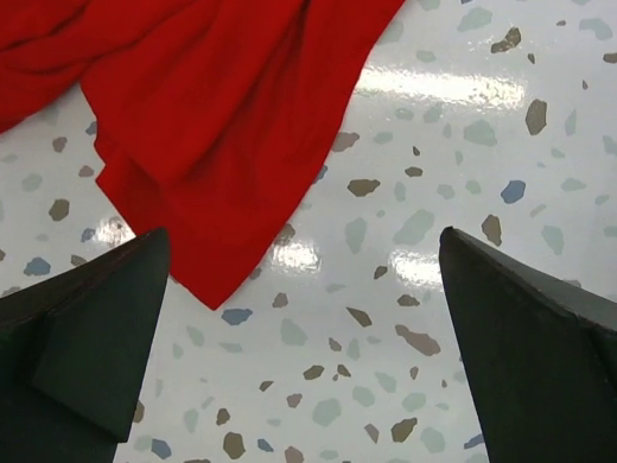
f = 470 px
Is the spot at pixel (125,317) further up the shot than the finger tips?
no
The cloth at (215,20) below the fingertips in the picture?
no
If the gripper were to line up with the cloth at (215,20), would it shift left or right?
left
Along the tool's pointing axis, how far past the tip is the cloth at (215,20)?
approx. 0.164 m
